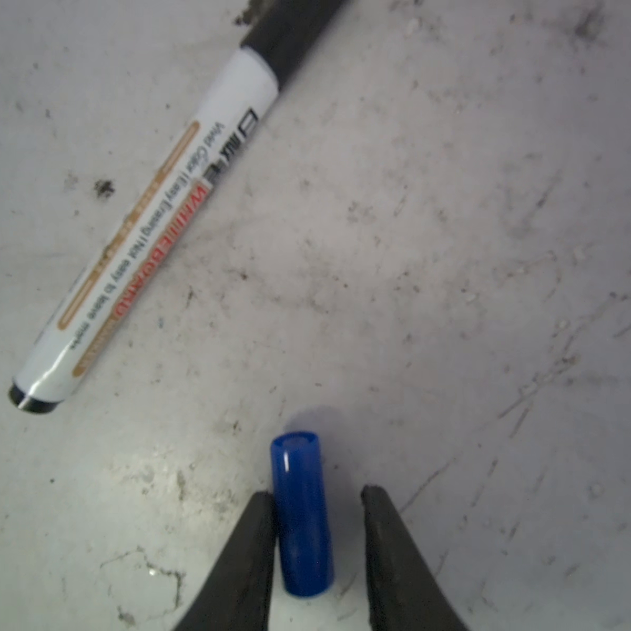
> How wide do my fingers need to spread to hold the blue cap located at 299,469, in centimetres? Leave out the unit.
1.3
